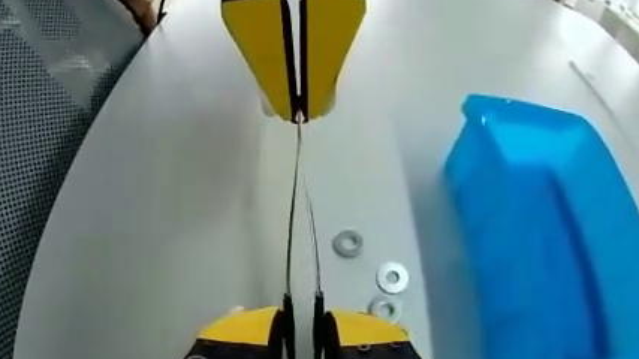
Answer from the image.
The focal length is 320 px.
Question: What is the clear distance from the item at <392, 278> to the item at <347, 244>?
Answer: 1.3 centimetres

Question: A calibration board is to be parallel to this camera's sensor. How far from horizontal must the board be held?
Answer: 37 degrees

